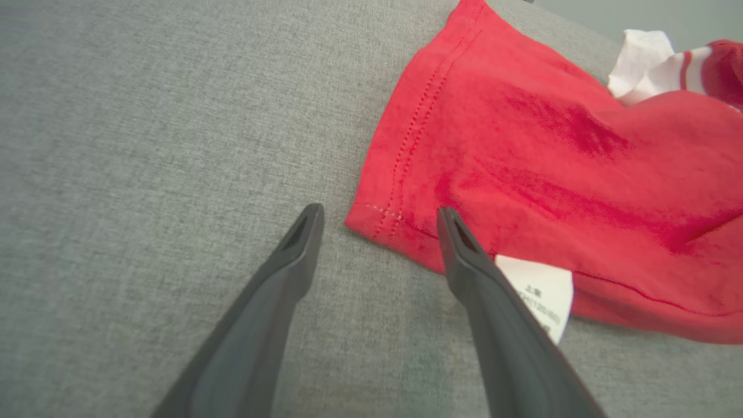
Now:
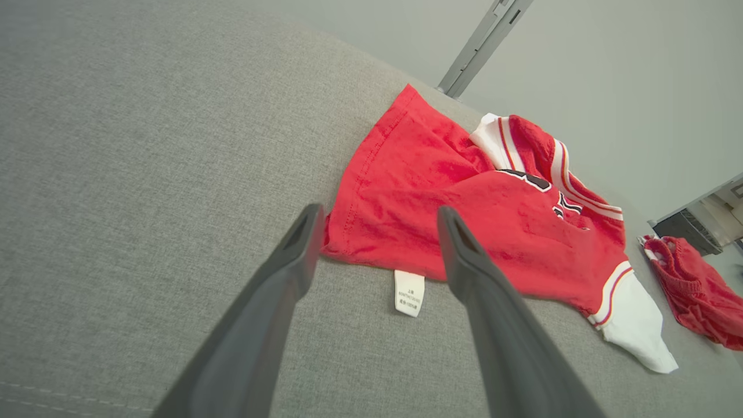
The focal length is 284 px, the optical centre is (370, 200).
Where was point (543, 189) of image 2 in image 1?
out of view
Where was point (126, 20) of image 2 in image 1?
out of view
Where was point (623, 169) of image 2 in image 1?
out of view
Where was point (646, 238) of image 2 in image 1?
out of view
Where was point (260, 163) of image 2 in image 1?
[115, 272]
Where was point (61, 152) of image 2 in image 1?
out of view
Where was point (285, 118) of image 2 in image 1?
[195, 121]
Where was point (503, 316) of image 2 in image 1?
on the gripper
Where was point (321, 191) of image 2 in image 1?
hidden
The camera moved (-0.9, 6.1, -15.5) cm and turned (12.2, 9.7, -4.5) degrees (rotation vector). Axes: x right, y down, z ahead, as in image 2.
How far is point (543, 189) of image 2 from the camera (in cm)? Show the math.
In image 1: out of view, so can't triangulate
Estimated depth ≈ 29.5 cm
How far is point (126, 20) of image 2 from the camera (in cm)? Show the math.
In image 1: out of view, so can't triangulate
Estimated depth ≈ 25.4 cm
